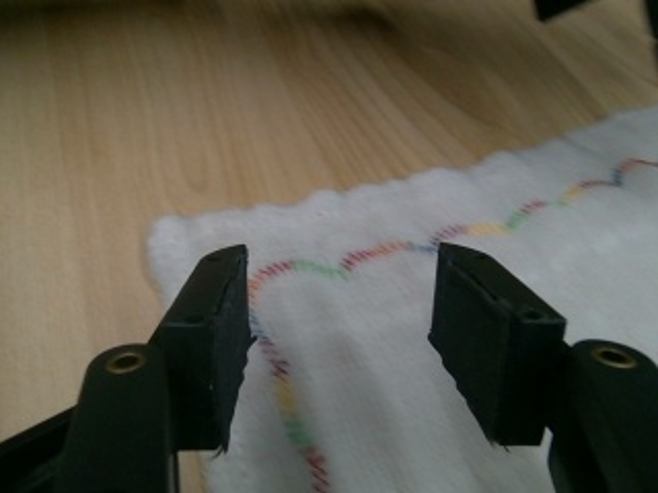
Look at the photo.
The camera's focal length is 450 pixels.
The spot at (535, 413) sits 3.0 in from the camera.
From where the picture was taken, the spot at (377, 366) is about 5.3 in away.
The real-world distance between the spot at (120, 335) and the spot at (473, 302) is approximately 3.9 in.
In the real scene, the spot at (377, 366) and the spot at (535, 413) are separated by 2.5 in, point to point.
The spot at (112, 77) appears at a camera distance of 7.0 in.
